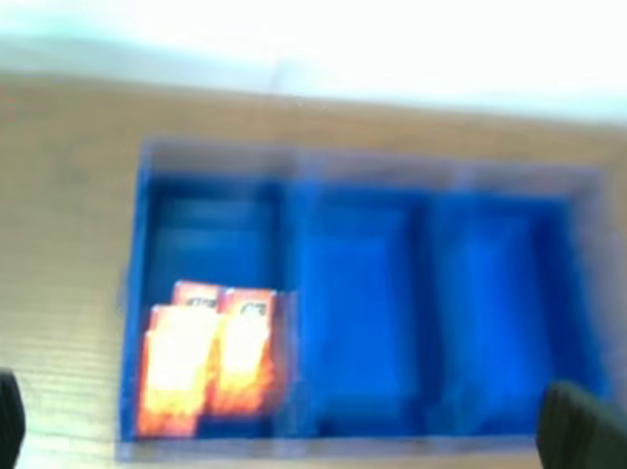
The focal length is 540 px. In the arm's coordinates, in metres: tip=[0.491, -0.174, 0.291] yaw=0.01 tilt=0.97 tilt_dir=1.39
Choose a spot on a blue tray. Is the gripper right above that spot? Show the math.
Blue tray: at (362, 311)
Where the gripper would land: (171, 462)
Gap right in the picture ≈ 0.135 m
Gap up in the picture ≈ 0.115 m
Picture right, in the arm's axes = (cos(yaw), sin(yaw)) = (cos(0.01), sin(0.01)) = (1.000, 0.010)
Picture up, in the arm's axes = (-sin(yaw), cos(yaw)) = (-0.010, 1.000)
Move = gap right × picture right + gap up × picture up = 0.135 × (1.000, 0.010) + 0.115 × (-0.010, 1.000) = (0.134, 0.116) m
New position = tip + move = (0.491, -0.174) + (0.134, 0.116) = (0.625, -0.058) m
Distance to move = √(0.134² + 0.116²) = 0.177 m
Lined up (within 0.02 m)? 0.177 ≥ 0.02, so no
